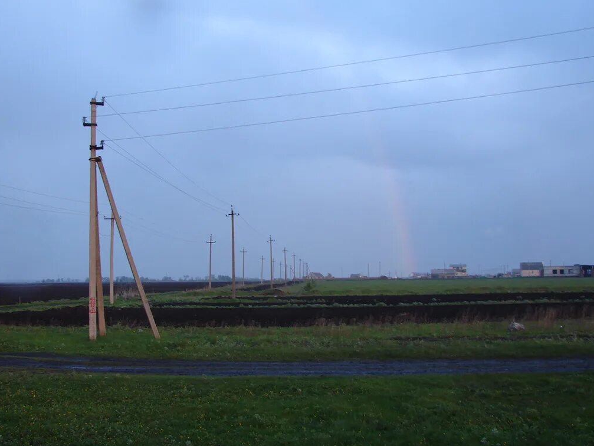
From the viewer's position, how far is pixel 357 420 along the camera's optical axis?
1126 centimetres

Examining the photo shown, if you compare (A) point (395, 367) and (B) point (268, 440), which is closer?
(B) point (268, 440)

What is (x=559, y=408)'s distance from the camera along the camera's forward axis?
12.1 meters

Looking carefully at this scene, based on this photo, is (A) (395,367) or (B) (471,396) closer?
(B) (471,396)

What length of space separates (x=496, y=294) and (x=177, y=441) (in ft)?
173

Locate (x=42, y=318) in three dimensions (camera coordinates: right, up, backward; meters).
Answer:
(-16.01, -6.03, -35.30)

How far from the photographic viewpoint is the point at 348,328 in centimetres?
2797

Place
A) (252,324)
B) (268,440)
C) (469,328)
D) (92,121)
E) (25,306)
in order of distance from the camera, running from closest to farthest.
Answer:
(268,440) < (92,121) < (469,328) < (252,324) < (25,306)

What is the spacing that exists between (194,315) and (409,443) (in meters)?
28.2

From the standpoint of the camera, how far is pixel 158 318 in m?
35.5

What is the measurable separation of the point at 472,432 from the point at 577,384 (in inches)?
179

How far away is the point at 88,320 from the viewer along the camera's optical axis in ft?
112

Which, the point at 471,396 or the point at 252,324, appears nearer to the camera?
the point at 471,396

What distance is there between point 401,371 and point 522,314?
21002mm

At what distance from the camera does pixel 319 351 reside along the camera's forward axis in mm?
20048

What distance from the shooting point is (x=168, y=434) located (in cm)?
1059

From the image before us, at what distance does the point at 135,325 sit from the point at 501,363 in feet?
64.3

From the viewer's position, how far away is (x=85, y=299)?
65.5 m

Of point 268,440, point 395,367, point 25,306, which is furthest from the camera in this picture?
point 25,306

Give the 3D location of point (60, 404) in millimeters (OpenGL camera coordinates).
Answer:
(-5082, -3900, -12057)

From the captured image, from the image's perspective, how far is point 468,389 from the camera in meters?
13.2

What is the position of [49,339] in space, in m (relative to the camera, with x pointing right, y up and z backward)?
(-9.86, -4.65, -22.42)

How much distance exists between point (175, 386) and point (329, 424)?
4.40m
